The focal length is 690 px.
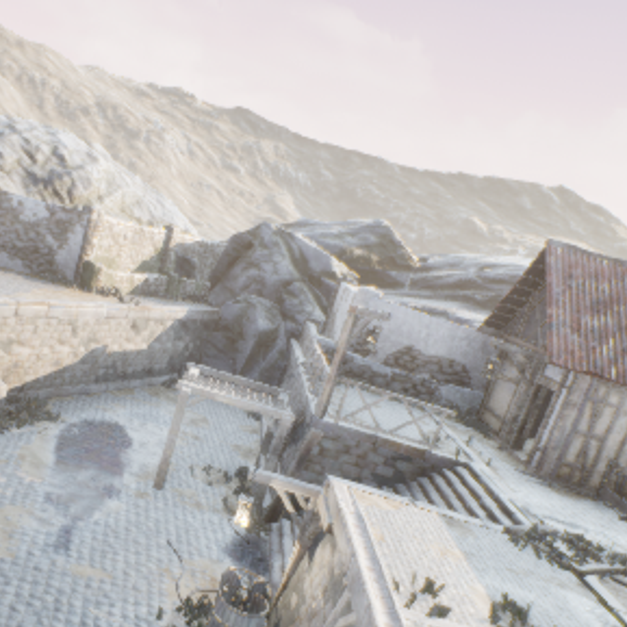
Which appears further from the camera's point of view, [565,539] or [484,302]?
[484,302]

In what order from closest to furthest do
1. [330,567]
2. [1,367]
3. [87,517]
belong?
[330,567]
[87,517]
[1,367]

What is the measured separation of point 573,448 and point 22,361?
16.2 m

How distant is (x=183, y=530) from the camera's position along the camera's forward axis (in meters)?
16.3

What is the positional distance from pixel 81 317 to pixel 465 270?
80.3ft

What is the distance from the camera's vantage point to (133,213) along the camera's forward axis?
39159mm

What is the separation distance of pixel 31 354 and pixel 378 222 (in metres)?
24.9

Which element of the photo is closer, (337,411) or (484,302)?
(337,411)

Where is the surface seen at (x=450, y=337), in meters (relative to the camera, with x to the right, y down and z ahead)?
(4.45, 0.95, 25.15)

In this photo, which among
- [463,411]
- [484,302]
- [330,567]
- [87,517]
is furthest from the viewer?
[484,302]

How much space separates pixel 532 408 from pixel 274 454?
7.75 m

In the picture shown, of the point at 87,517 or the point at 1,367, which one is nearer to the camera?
the point at 87,517

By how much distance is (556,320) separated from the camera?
64.6 ft

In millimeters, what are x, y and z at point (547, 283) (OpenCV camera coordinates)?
(6096, -677, 20516)

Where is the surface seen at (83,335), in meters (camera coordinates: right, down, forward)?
(-8.24, 0.78, 23.77)

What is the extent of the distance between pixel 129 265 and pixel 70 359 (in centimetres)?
829

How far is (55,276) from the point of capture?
88.5ft

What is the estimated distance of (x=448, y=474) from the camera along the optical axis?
18080 millimetres

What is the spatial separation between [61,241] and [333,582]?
67.7 feet

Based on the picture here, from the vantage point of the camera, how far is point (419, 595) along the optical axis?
9.63 m

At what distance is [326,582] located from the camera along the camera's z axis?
11406 mm

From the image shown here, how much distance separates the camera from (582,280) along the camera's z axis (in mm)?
20852

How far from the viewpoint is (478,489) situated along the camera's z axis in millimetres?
16800
